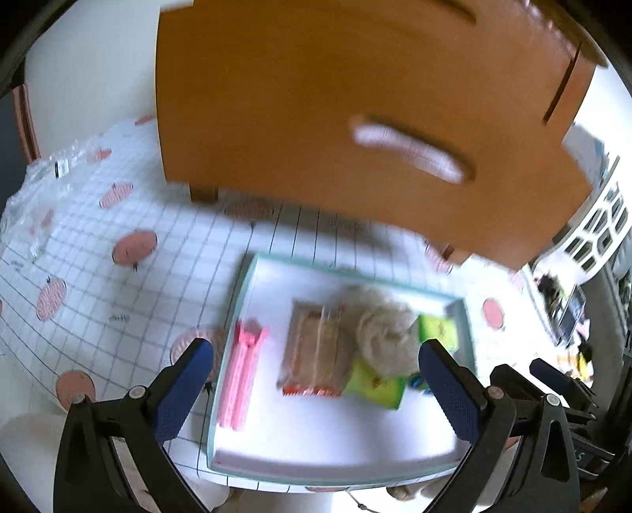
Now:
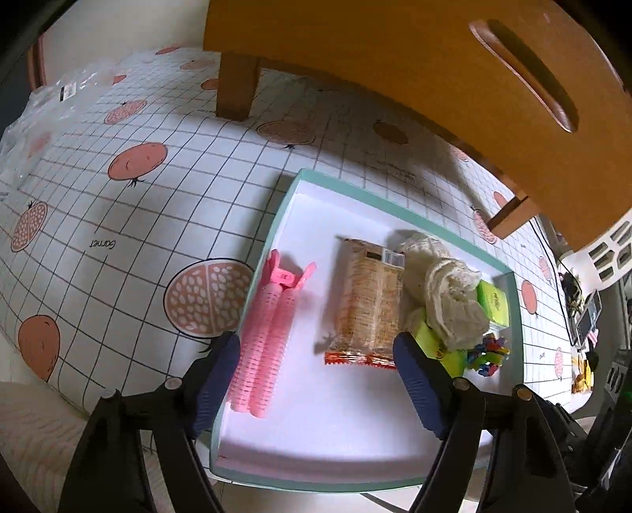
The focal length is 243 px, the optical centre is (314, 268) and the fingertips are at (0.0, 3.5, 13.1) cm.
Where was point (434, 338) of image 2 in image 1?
[368, 371]
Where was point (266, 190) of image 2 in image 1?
[235, 268]
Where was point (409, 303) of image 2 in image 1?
[352, 344]
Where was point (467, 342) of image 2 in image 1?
[398, 372]
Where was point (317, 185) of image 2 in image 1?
[272, 263]
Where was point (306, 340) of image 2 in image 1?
[269, 380]
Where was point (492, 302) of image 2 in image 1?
[437, 331]
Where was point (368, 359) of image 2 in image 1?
[315, 391]
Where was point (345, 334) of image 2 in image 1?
[295, 375]
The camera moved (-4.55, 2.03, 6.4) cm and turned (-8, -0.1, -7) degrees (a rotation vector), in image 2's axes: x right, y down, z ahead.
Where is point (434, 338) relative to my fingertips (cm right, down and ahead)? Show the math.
Match in image 1: (368, 371)
Lens distortion: too large to triangulate
Depth: about 16.2 cm
Right of the camera: about 9.0 cm
Down from the camera: about 5.3 cm
Offset = (right, down, depth) - fingertips = (9.0, 5.3, 16.2) - (0.0, 3.5, 13.1) = (9.0, 1.8, 3.1) cm
Is that point where the fingertips would close? no
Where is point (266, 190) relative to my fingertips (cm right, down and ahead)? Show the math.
Match in image 1: (235, 268)
Lens distortion: too large to triangulate
Depth: about 20.7 cm
Right of the camera: about -4.3 cm
Down from the camera: about -7.0 cm
Offset = (right, down, depth) - fingertips = (-4.3, -7.0, 20.7) - (0.0, 3.5, 13.1) = (-4.3, -10.5, 7.6) cm
Is that point where the fingertips would close? no
